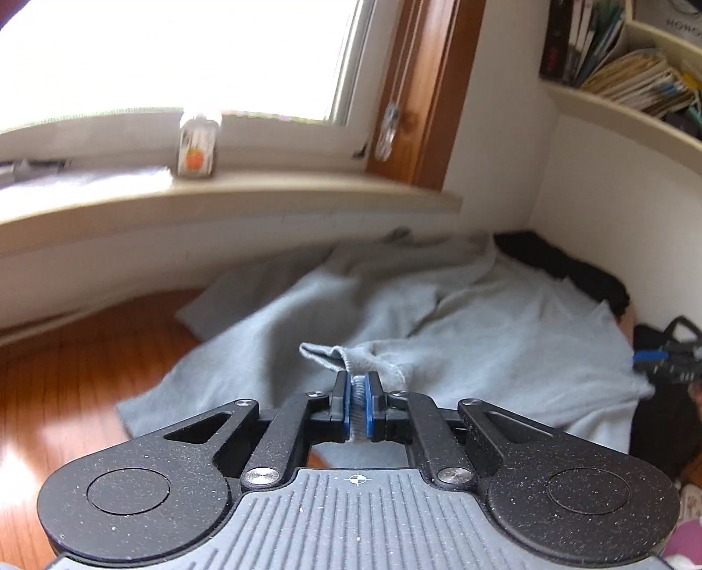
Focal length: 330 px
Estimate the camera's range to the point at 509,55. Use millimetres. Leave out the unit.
482
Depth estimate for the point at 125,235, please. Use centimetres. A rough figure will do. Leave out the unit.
25
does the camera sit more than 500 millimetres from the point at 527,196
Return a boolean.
True
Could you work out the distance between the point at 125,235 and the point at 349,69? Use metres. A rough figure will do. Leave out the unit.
0.40
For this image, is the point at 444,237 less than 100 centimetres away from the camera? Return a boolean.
True
